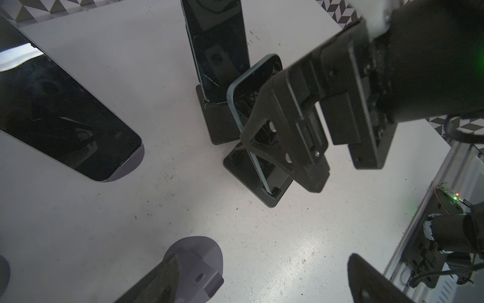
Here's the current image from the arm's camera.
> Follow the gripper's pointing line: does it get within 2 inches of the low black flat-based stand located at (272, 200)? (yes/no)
no
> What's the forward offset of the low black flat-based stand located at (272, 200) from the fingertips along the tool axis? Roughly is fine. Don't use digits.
seven inches
